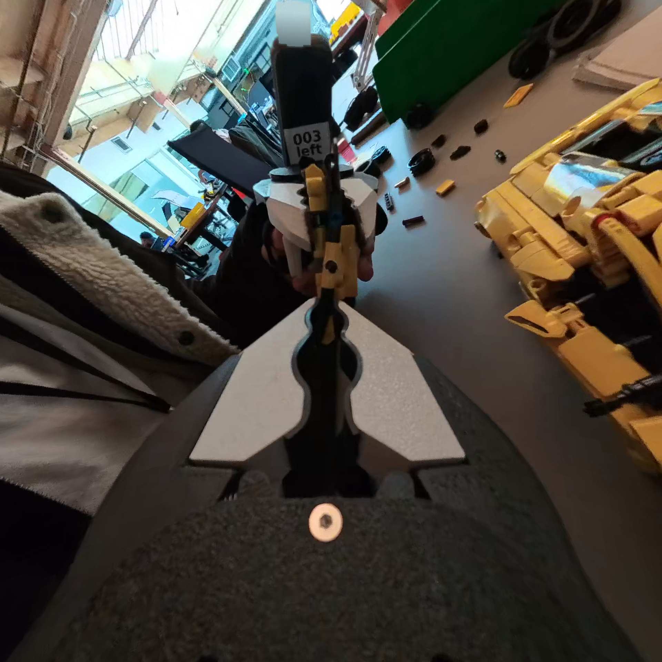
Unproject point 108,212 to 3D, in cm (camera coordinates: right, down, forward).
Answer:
(-394.2, -209.5, 492.7)

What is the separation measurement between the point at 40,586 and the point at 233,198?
3.255m

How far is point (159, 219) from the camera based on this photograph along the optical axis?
484.6cm

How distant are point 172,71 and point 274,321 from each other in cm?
675.4

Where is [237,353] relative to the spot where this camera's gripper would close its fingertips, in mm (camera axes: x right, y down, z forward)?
(-109, 41, 172)

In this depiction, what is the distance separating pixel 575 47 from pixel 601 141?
25.3cm

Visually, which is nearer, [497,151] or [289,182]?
[289,182]

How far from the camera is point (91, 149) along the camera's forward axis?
15.666 feet

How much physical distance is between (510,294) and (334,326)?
12.7cm

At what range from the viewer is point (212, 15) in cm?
433.4

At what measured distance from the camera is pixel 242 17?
14.528ft

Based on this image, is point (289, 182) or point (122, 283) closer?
point (289, 182)

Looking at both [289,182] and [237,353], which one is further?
[237,353]

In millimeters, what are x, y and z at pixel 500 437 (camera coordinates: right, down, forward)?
(42, 26, 68)

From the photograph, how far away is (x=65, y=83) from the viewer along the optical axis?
145.74 inches

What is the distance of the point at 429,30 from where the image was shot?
1.157 feet

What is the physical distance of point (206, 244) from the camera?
4339 millimetres

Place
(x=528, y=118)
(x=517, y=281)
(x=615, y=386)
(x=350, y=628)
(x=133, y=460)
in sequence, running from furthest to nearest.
1. (x=528, y=118)
2. (x=517, y=281)
3. (x=615, y=386)
4. (x=133, y=460)
5. (x=350, y=628)

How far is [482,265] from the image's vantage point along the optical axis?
0.212 meters

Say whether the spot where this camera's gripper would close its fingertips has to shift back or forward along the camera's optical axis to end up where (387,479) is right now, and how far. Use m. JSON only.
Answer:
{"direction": "back", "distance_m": 0.093}

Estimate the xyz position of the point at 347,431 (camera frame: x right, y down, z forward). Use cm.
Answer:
(1.3, 7.6, 20.9)

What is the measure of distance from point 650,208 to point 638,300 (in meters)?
0.039

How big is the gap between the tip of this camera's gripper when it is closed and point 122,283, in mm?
207

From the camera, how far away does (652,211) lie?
0.301 feet

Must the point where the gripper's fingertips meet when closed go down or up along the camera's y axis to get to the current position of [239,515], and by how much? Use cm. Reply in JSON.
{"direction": "down", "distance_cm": 4.9}

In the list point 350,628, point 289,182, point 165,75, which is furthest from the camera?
point 165,75

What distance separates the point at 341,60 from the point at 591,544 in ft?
11.091
